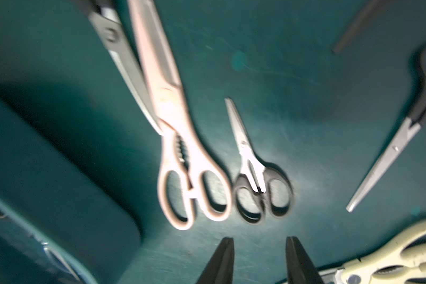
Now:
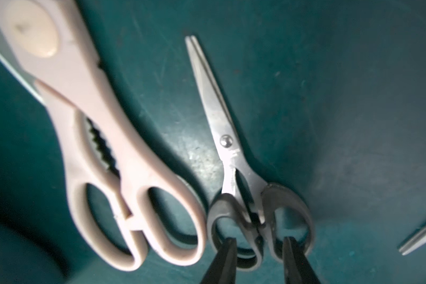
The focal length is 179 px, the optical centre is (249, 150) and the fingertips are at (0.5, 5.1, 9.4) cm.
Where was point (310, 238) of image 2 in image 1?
[292, 202]
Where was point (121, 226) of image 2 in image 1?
[185, 196]
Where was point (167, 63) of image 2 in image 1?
[216, 109]
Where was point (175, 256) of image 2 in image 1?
[213, 215]
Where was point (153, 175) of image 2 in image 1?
[208, 164]
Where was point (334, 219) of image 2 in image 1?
[304, 189]
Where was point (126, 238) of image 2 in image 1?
[185, 205]
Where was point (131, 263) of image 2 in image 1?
[186, 223]
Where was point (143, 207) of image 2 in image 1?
[200, 182]
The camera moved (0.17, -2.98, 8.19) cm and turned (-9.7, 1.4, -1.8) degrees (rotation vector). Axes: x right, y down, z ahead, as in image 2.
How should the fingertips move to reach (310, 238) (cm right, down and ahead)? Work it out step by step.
Match in image 1: (292, 202)
Lens distortion: small
Corrected for the turn = (292, 202) rotated by (9.7, -1.4, 1.8) degrees = (285, 171)
Disparity in y = 171 - 238 = -67 px
Pixels from centre = 171 - 150 = 21 px
Depth = (focal length * move down - pixels from centre * move ahead) / disparity = (179 * (-2.98) - 21 * 8.19) / (-67) = (-533.42 - 171.99) / (-67) = -705.41 / (-67) = 10.5 cm
Right of the camera ~ 3.6 cm
Down from the camera ~ 4.8 cm
From the fingertips = (right, down, depth) - fingertips = (3.6, 4.8, 10.5) - (0.5, 5.1, 9.4) = (3.1, -0.3, 1.1) cm
Would the fingertips close on that exact spot? maybe
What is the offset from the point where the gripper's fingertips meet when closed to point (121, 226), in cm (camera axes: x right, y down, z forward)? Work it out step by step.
Match in image 1: (185, 196)
Lens distortion: small
Corrected for the turn = (185, 196) rotated by (9.7, -1.4, 1.8) degrees = (181, 163)
Disparity in y = 163 - 226 = -63 px
Pixels from centre = 163 - 150 = 13 px
Depth = (focal length * move down - pixels from centre * move ahead) / disparity = (179 * (-2.98) - 13 * 8.19) / (-63) = (-533.42 - 106.47) / (-63) = -639.89 / (-63) = 10.2 cm
Right of the camera ~ -7.3 cm
Down from the camera ~ 4.0 cm
From the fingertips = (right, down, depth) - fingertips = (-7.3, 4.0, 10.2) - (0.5, 5.1, 9.4) = (-7.8, -1.1, 0.8) cm
Would the fingertips close on that exact spot? no
